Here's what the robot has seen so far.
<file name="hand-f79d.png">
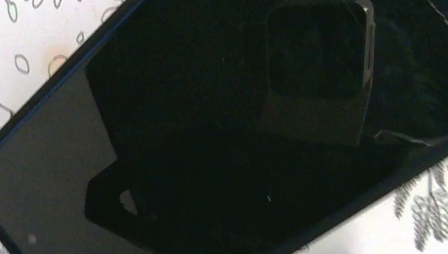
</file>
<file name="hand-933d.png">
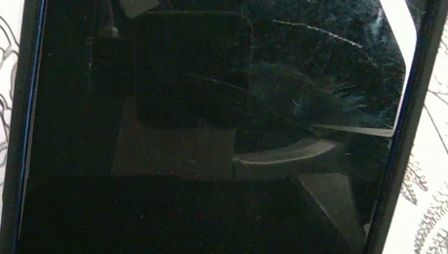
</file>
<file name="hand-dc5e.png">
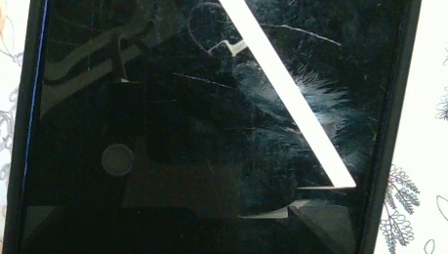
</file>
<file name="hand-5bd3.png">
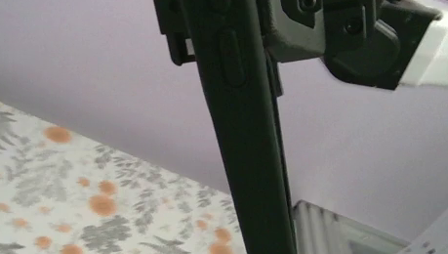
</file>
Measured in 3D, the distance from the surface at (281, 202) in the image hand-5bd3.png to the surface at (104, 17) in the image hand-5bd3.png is 67.1 cm.
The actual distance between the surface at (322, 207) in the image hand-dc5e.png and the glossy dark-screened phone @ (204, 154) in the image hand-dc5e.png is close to 2.5 cm.
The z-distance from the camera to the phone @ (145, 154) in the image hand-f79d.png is 11.1 cm.
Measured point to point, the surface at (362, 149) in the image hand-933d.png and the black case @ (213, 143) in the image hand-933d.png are 3.2 cm apart.
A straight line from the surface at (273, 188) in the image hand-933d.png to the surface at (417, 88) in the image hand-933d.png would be 3.7 cm long.
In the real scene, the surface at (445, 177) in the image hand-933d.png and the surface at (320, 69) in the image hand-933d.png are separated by 3.8 cm, point to point.
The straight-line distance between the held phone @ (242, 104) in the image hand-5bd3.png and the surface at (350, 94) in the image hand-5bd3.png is 70.0 cm.
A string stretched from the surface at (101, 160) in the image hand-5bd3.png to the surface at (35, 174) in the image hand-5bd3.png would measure 12.3 cm.
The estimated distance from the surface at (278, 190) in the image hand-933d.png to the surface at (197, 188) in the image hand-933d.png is 1.7 cm.
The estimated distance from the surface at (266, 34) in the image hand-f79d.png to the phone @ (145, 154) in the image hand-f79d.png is 4.3 cm.
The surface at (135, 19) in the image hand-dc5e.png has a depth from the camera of 7.7 cm.
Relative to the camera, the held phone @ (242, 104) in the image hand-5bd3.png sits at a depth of 8.4 cm.
